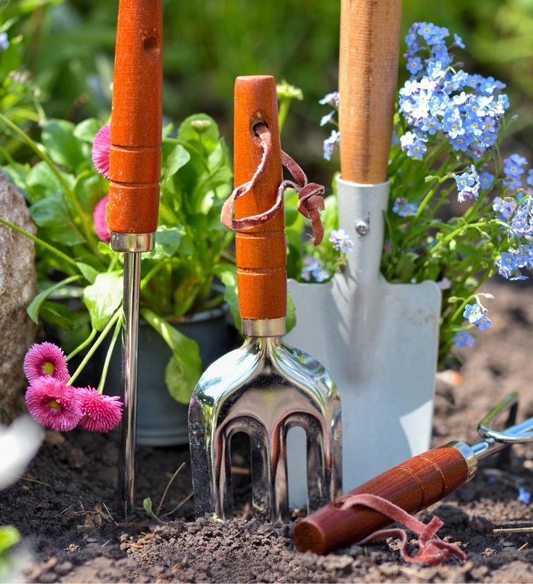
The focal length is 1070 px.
| width across the metal shaft of tool at (128,383) | 0.8cm |
| farther one between the galvanized metal pot and the orange wooden fork handle at (256,202) | the galvanized metal pot |
| the orange wooden fork handle at (256,202) width estimate | 2.4cm |
| the orange wooden fork handle at (256,202) longest visible dimension | 12.7cm |
| range to the garden hand fork at (262,360) | 59.1cm |
